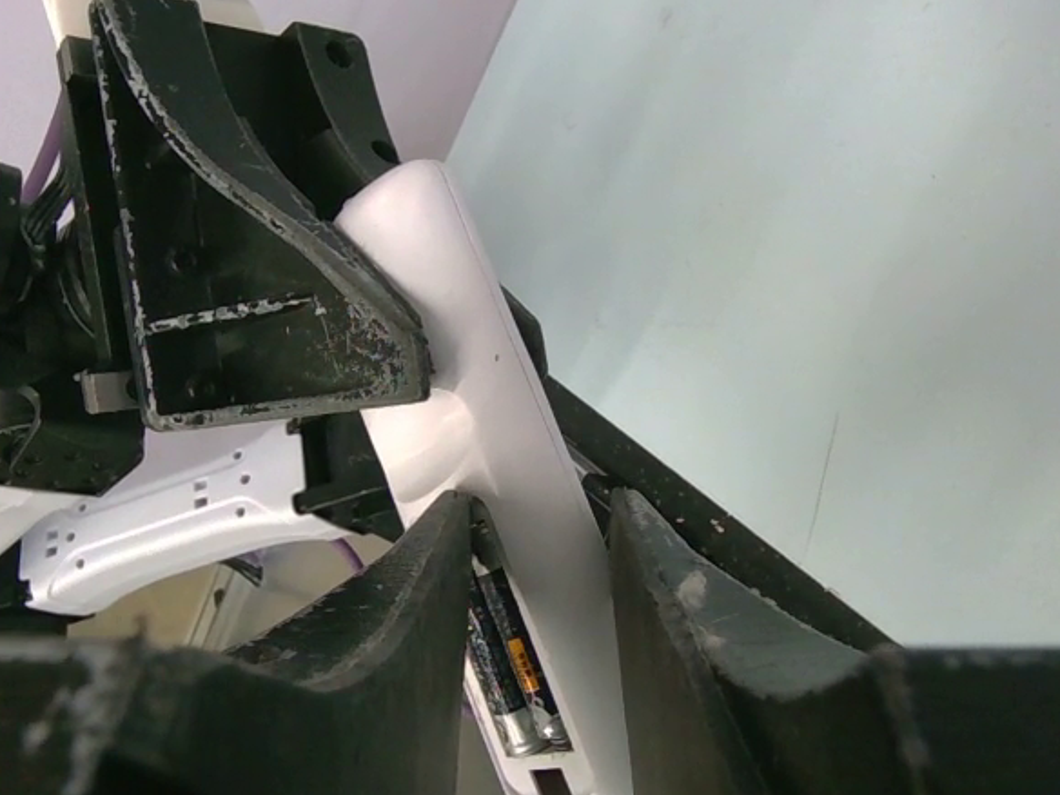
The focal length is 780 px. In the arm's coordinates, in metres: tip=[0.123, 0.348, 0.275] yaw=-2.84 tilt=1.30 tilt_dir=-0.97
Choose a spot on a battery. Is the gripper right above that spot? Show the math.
Battery: pixel (525, 743)
Spot straight below the gripper: (542, 510)
Gap right in the image ≈ -0.011 m
Gap up in the image ≈ -0.044 m
Image right, in the arm's axes = (cos(yaw), sin(yaw)) = (cos(-2.84), sin(-2.84)) = (-0.955, -0.297)
Image up, in the arm's axes = (-sin(yaw), cos(yaw)) = (0.297, -0.955)
Move = gap right × image right + gap up × image up = -0.011 × (-0.955, -0.297) + (-0.044) × (0.297, -0.955) = (-0.003, 0.045) m
Target = tip + move = (0.123, 0.348) + (-0.003, 0.045) = (0.120, 0.393) m
Length of the move = √((-0.003)² + 0.045²) = 0.045 m
Lined up (within 0.02 m)? 0.045 ≥ 0.02, so no
